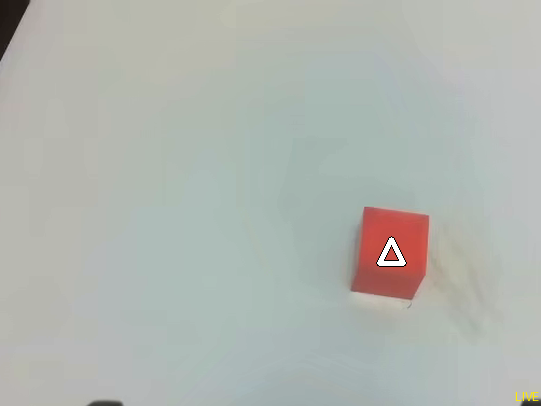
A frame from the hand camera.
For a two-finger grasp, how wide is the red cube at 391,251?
45 mm
